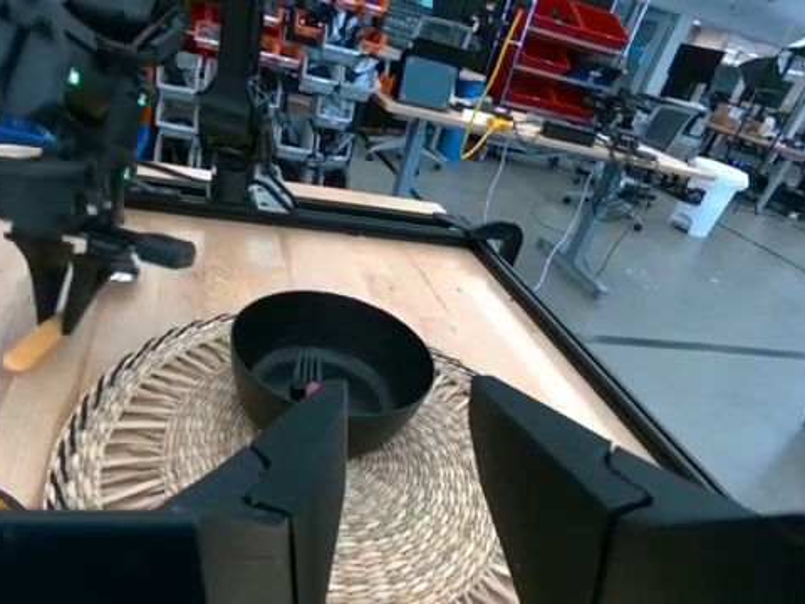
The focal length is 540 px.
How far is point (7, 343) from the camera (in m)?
0.430
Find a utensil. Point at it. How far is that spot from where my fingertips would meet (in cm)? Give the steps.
Where the fingertips would meet: at (407, 397), depth: about 10.9 cm
Utensil: at (36, 349), depth: about 41.8 cm
Forward = object depth - fingertip depth = 41.8 - 10.9 = 30.9 cm
Right of the fingertips: about -25.9 cm
Down from the fingertips: about 1.6 cm
Distance = sqrt(forward^2 + right^2 + down^2) = sqrt(30.9^2 + (-25.9)^2 + 1.6^2) = 40.4 cm
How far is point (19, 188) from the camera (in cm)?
35.6
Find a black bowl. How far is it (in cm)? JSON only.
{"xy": [329, 364], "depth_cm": 48.9}
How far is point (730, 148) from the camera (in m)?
5.175
